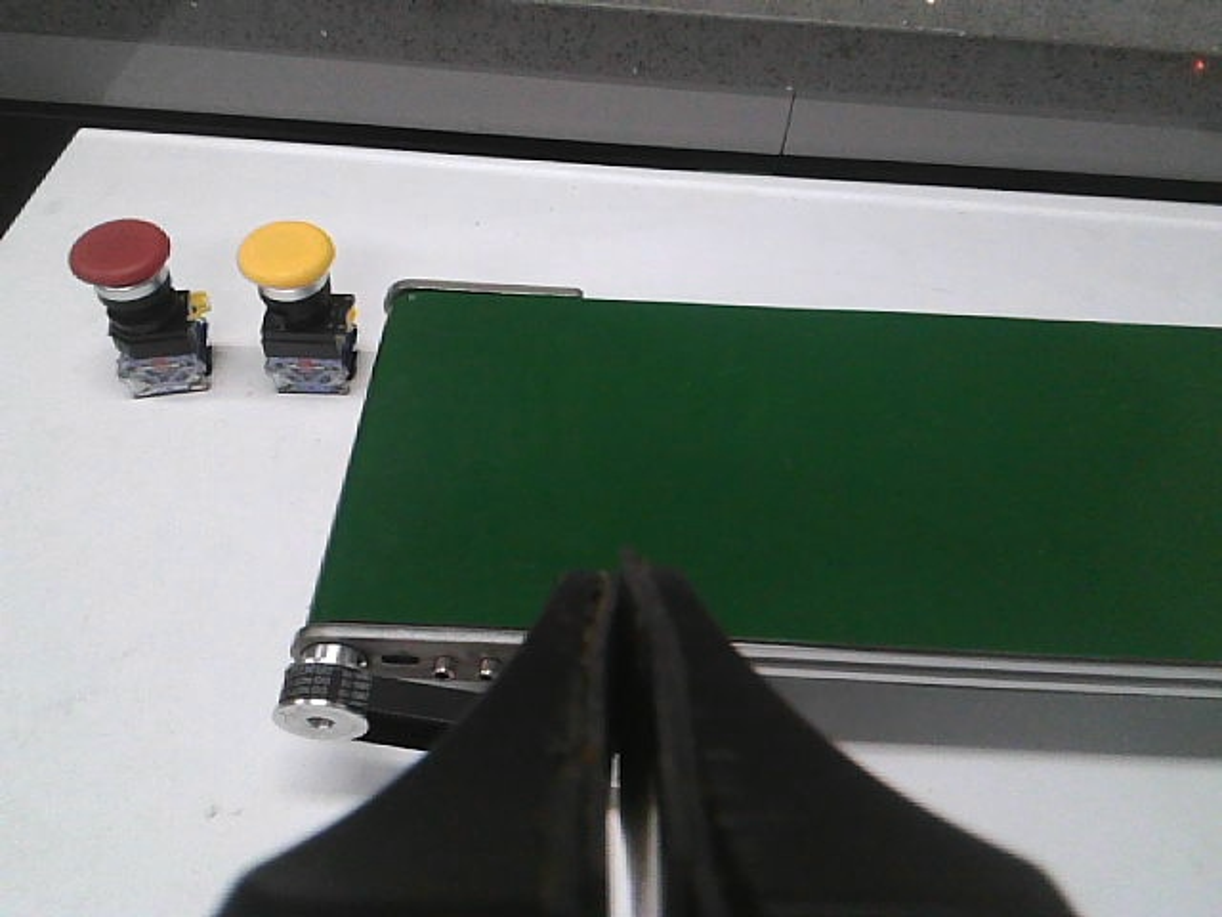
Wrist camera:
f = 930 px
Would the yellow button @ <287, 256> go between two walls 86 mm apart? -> yep
